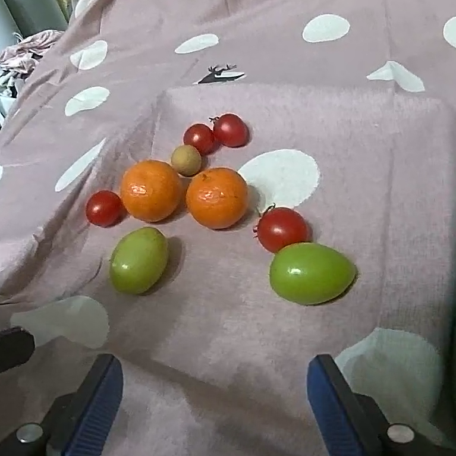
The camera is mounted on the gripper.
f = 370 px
[request] Is the 0.058 m finger gap too small to fit the green fruit located at (307,273)? Format: JSON
[reply] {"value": false}
[request] Determine whether the green fruit located at (307,273) must move left or right to become horizontally centred in the image. Format: JSON
[reply] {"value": "left"}
